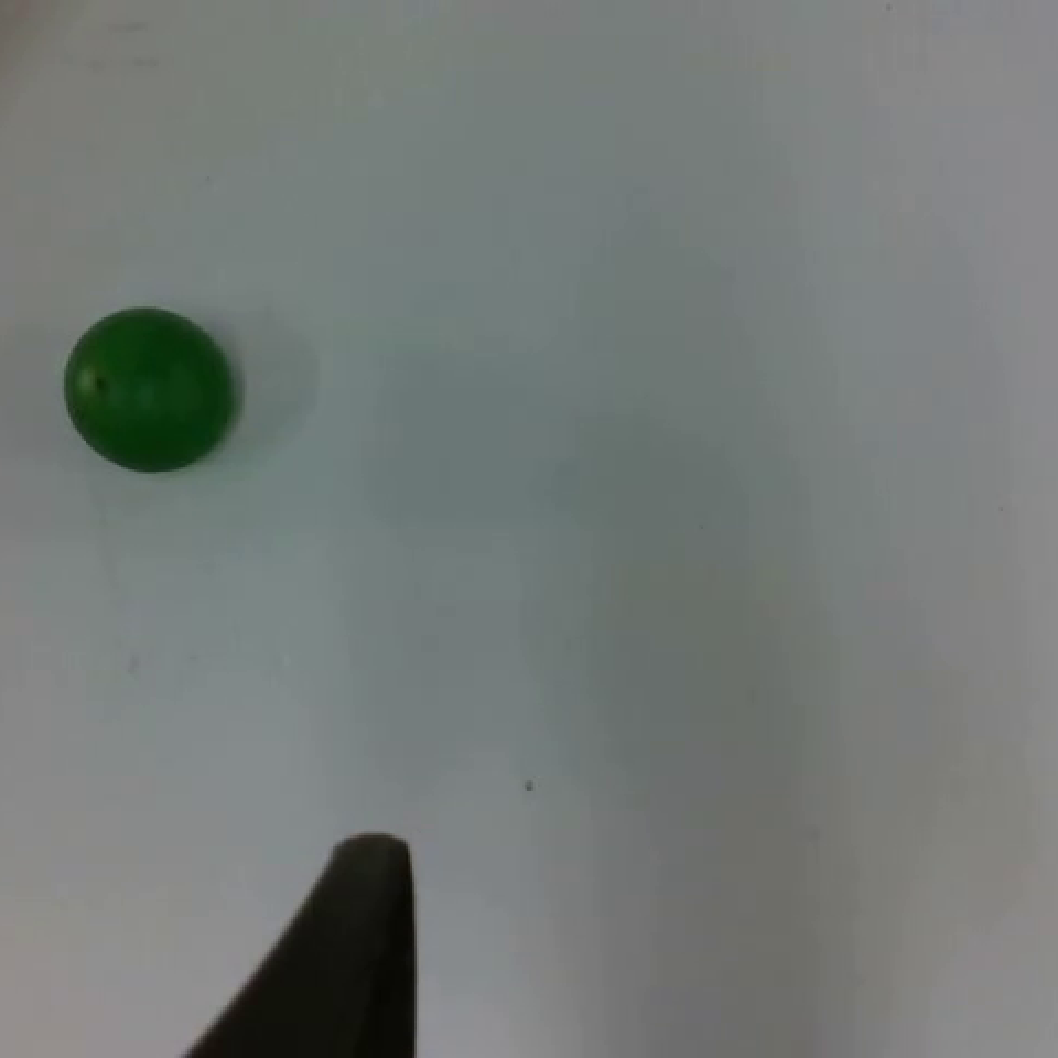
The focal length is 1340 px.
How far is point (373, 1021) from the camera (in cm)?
8.5
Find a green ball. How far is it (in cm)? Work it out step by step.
Location: (153, 395)
Edge pixels: (90, 331), (210, 451)
Apparent size = √((210 - 90)² + (451 - 331)²) = 170 px
Real size ≈ 4.4 cm
Distance from the camera = focal length · real size / apparent size = 1340 · 4.4 / 170 = 34.7 cm
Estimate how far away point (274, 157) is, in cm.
41.0
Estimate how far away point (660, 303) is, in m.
0.39
